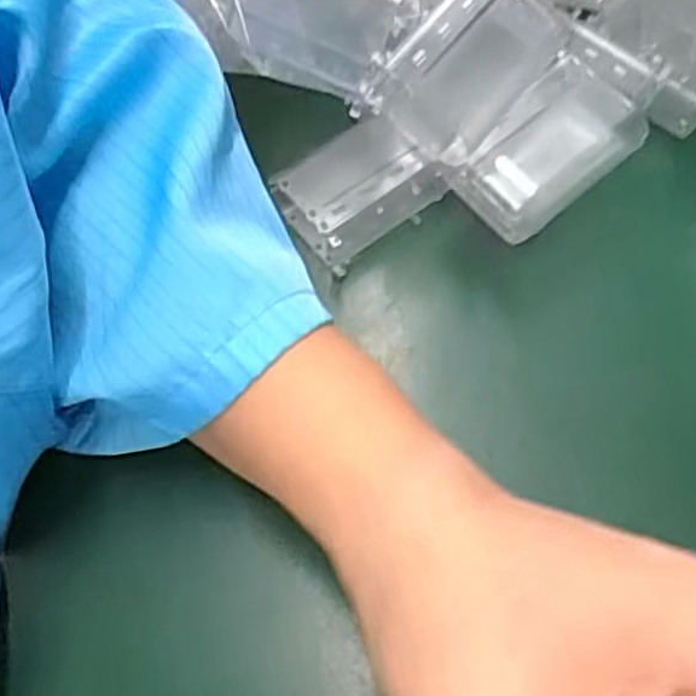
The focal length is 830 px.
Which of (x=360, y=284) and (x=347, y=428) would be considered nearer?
(x=347, y=428)

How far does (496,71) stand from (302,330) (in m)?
0.123

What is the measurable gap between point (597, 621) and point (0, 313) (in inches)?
5.74

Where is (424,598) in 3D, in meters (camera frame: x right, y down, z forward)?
(0.015, 0.050, 0.172)

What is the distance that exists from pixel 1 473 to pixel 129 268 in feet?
0.208

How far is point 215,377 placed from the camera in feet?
0.699

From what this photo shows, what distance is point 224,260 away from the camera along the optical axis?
0.217 metres

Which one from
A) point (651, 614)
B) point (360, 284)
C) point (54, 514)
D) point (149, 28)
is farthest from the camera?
point (360, 284)

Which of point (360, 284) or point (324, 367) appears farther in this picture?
point (360, 284)

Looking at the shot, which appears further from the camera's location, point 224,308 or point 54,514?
point 54,514

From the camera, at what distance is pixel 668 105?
30.3 cm

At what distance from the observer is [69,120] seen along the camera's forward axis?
0.758 feet

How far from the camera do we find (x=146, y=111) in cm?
24.3

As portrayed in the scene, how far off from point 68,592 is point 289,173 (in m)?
0.155

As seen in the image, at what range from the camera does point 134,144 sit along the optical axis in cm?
24.0

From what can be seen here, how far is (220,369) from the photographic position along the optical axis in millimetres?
212

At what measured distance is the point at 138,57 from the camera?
241 mm

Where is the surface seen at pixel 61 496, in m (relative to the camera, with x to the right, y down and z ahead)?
(-0.092, 0.047, 0.270)

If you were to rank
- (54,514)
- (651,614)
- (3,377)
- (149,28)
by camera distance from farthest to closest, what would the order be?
1. (54,514)
2. (149,28)
3. (3,377)
4. (651,614)

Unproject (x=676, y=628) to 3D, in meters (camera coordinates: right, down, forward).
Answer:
(0.058, 0.049, 0.152)

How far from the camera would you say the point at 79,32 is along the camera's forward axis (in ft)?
0.784

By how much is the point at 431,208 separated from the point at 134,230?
0.120 m

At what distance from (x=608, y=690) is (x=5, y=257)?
0.157 m
